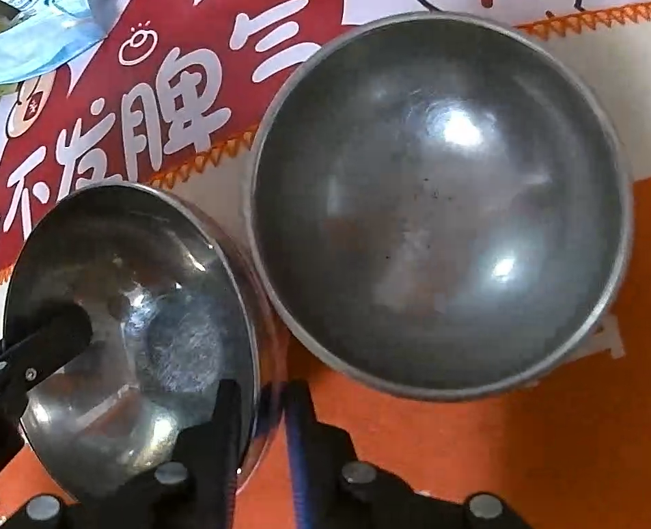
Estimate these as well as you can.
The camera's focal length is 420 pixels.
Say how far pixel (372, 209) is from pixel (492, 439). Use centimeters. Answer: around 9.8cm
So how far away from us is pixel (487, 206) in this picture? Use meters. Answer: around 0.123m
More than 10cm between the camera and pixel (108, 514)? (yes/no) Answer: no
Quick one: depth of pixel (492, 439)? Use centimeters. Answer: around 14.1cm
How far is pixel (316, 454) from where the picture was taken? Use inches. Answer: around 3.4in
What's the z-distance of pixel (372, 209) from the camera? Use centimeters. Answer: around 12.9cm
